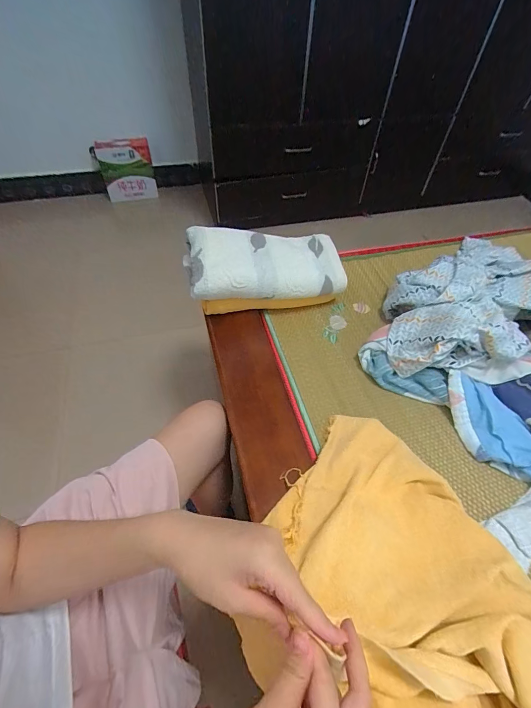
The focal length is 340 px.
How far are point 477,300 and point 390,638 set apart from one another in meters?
0.603

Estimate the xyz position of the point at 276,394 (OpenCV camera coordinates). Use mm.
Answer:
(20, 74, 616)

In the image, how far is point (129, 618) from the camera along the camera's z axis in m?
0.388

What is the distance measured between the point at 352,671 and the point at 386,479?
1.096 feet

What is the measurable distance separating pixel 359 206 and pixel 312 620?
202.8 cm

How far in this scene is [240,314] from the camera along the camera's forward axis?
0.748 metres

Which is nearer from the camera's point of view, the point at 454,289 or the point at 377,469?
the point at 377,469

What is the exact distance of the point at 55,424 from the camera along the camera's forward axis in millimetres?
1402

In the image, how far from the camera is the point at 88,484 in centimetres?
47.2

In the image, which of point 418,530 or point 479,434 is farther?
point 479,434

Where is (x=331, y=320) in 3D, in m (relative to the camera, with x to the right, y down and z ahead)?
(0.158, -0.079, 0.802)

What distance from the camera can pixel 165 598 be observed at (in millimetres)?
443

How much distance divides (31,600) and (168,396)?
1172 mm

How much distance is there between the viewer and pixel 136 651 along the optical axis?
0.377 meters

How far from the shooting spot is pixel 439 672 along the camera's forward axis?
35.7 centimetres

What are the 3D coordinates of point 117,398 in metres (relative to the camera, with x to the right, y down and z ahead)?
(-0.636, 0.191, 1.444)

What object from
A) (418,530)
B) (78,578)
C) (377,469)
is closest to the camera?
(78,578)

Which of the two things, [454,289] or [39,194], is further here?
[39,194]

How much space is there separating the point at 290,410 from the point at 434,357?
284 mm

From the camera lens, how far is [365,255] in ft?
3.156

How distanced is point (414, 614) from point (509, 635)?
113 millimetres

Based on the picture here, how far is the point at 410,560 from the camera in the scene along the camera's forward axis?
1.499 feet

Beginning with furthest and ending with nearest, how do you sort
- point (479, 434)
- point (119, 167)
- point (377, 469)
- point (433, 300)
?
point (119, 167) > point (433, 300) > point (479, 434) > point (377, 469)
